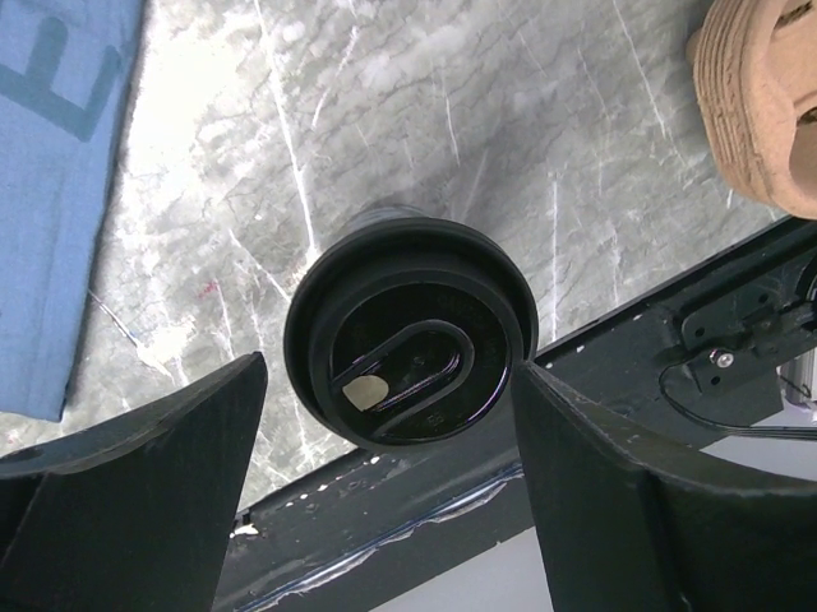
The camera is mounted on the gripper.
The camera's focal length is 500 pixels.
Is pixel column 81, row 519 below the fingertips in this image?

Yes.

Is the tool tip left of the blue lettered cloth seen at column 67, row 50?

No.

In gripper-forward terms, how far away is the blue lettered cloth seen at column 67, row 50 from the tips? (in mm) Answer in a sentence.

Along the gripper's pointing direction, the blue lettered cloth seen at column 67, row 50 lies ahead of the fingertips by 127 mm.

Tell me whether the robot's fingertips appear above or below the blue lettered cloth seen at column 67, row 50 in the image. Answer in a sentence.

The robot's fingertips appear below the blue lettered cloth seen at column 67, row 50 in the image.

